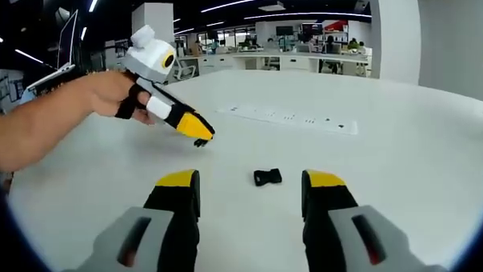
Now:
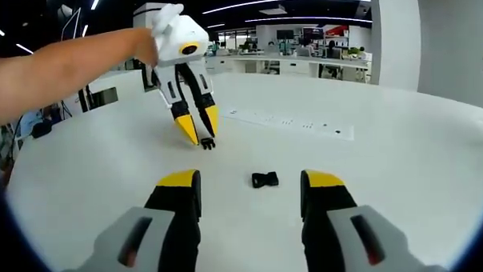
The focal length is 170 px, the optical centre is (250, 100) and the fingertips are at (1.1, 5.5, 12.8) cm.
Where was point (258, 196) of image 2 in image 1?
[260, 194]
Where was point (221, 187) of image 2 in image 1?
[222, 185]
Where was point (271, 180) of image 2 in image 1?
[274, 177]
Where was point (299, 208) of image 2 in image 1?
[300, 207]
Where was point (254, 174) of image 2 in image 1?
[256, 171]
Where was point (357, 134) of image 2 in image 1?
[360, 128]
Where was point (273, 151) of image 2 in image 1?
[275, 147]
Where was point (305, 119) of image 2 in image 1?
[307, 114]
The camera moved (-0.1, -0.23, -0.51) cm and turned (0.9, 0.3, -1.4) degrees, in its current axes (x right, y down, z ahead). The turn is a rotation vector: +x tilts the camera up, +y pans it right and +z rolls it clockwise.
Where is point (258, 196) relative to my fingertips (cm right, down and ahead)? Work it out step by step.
In image 1: (260, 194)
Lens distortion: too large to triangulate
Depth by eye ≈ 15.6 cm
Right of the camera ≈ 0.9 cm
Down from the camera ≈ 10.0 cm
From the fingertips = (right, down, depth) − fingertips = (0.9, 10.0, 15.6) − (1.1, 5.5, 12.8) = (-0.2, 4.5, 2.8) cm
Between the fingers? no
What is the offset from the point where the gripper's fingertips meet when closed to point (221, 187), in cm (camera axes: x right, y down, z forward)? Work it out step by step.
In image 1: (222, 185)
Lens distortion: too large to triangulate
Depth by eye ≈ 16.8 cm
Right of the camera ≈ -3.1 cm
Down from the camera ≈ 9.6 cm
From the fingertips = (right, down, depth) − fingertips = (-3.1, 9.6, 16.8) − (1.1, 5.5, 12.8) = (-4.2, 4.1, 4.0) cm
Between the fingers? no
